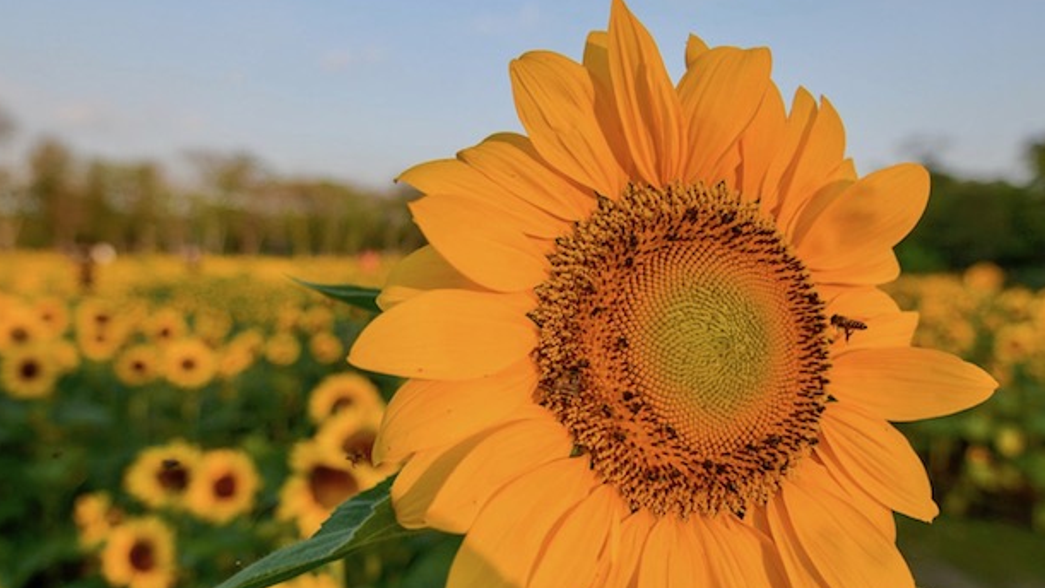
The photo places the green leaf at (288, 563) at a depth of 9.4 in.
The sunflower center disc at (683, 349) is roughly 3.5 in across.
